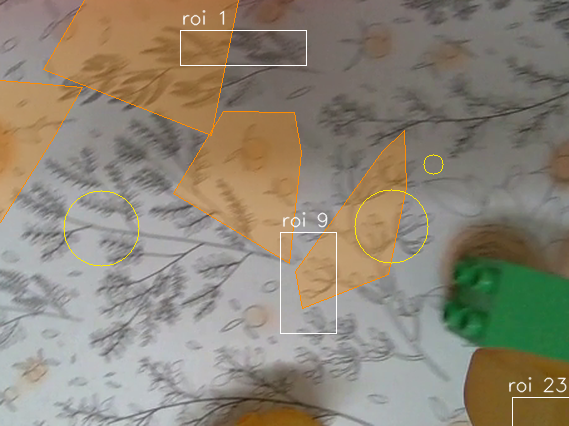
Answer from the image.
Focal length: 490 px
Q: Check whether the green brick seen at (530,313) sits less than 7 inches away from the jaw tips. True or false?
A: True
